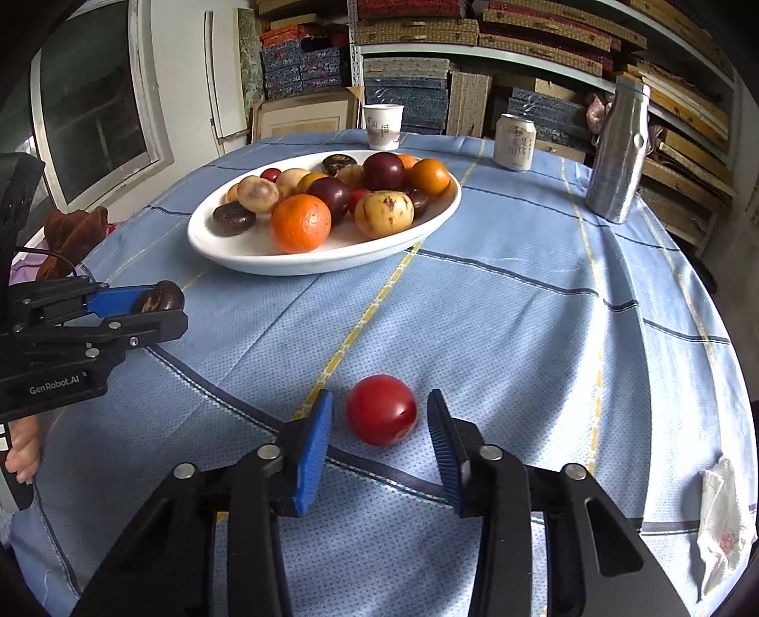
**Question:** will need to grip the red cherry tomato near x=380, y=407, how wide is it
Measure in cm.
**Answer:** Somewhere near 2.9 cm.

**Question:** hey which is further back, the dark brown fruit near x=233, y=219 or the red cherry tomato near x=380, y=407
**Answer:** The more distant is the dark brown fruit.

